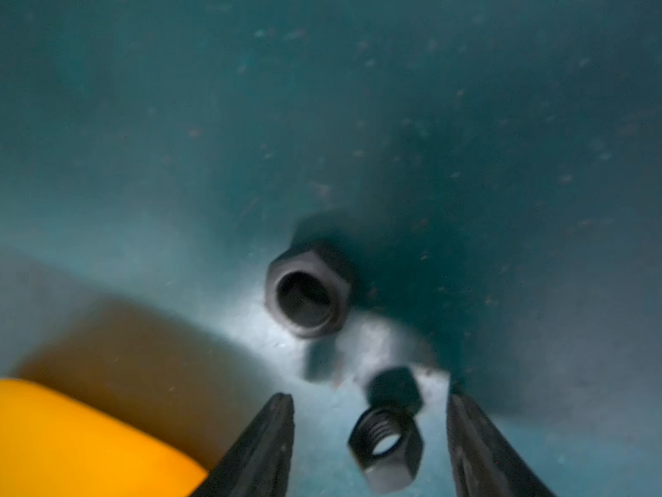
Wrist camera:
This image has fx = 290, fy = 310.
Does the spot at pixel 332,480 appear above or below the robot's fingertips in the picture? below
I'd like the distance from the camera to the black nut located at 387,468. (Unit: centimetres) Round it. 9
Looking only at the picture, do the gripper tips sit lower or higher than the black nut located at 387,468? higher
